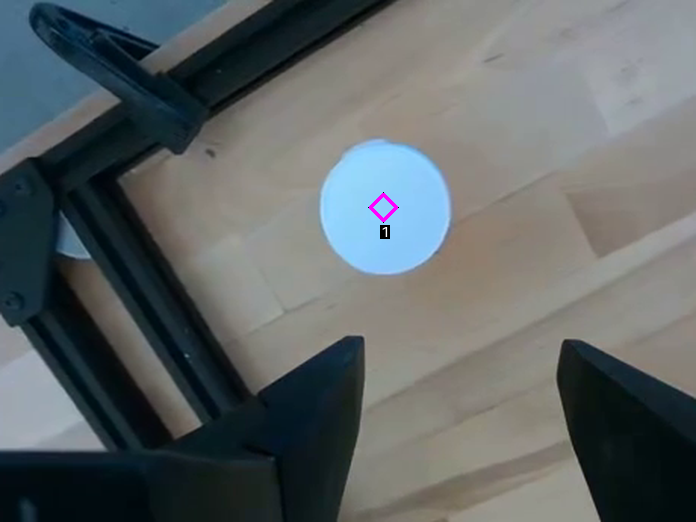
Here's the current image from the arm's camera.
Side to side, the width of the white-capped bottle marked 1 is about 45 mm.
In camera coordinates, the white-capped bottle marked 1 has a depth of 167 mm.
